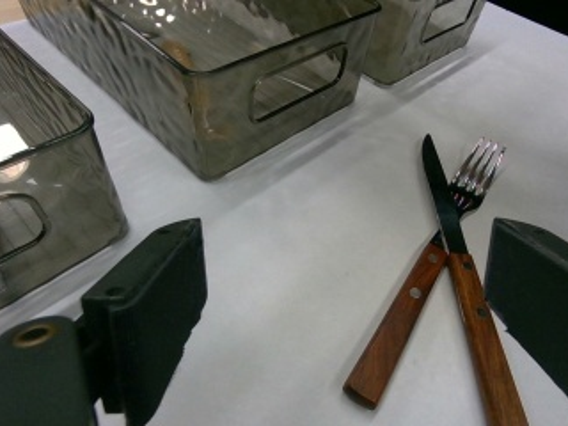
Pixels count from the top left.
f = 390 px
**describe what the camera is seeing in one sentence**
An open dark gripper is over a white surface with a crossed knife and fork with brown wooden handles on the right, and smoky transparent bins behind and to the left.

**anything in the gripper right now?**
No, it's empty

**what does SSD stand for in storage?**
Solid-state drive

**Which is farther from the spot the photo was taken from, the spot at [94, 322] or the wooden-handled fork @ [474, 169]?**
wooden-handled fork @ [474, 169]

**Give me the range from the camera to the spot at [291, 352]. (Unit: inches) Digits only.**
7.2

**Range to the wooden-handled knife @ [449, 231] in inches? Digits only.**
8.8

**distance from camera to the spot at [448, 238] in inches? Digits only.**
8.7

